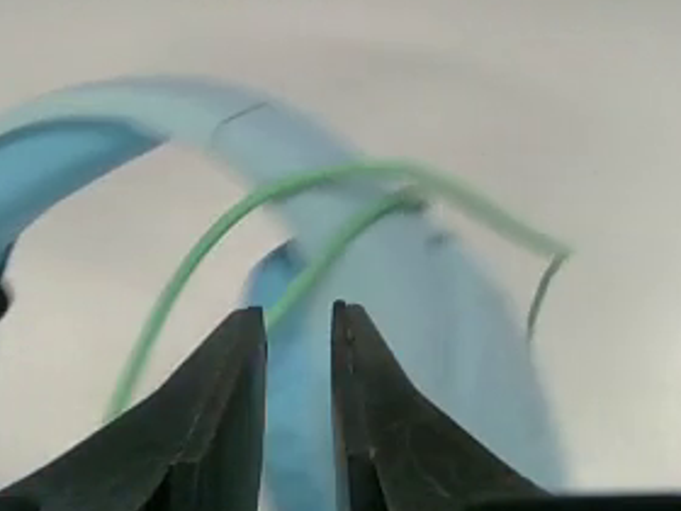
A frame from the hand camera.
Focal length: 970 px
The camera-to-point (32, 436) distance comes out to 51.6 cm.
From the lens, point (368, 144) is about 50.5 cm away.
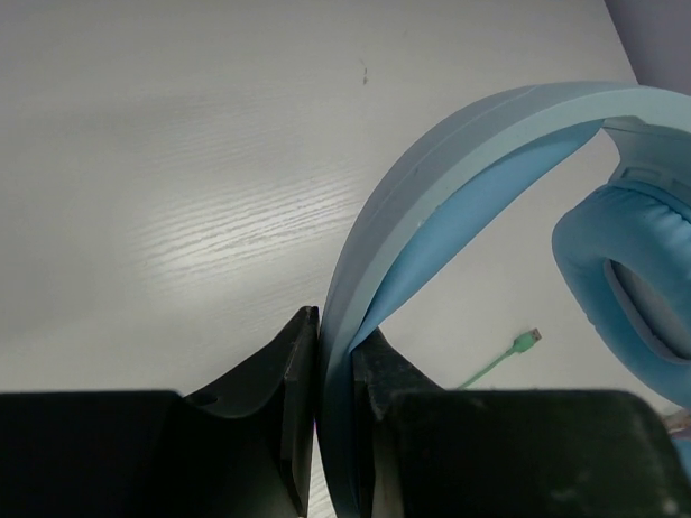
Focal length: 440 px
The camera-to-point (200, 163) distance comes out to 34.6 cm.
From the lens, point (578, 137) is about 11.9 cm away.
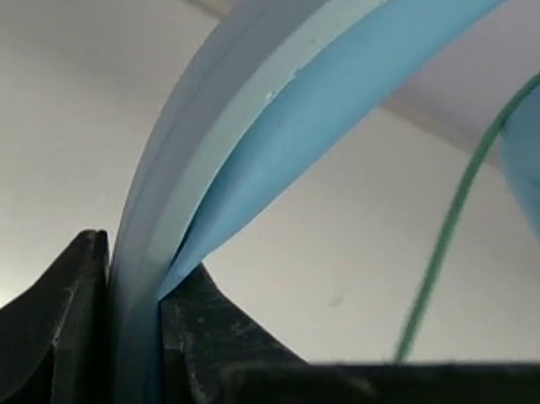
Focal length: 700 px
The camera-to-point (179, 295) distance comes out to 10.6 cm.
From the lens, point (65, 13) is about 46.0 cm away.
